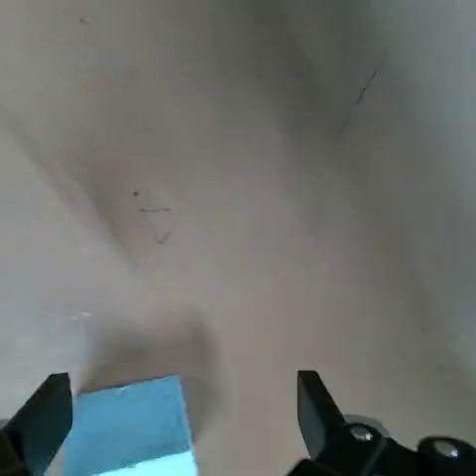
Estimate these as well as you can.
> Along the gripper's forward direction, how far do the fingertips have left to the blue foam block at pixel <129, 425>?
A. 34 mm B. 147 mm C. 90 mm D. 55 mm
A.
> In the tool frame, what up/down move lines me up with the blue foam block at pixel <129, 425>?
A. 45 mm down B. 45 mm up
A.
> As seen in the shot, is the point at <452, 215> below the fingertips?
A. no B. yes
A.
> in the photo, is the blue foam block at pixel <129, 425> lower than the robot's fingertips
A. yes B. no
A.
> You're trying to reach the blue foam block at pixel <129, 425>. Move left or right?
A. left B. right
A.
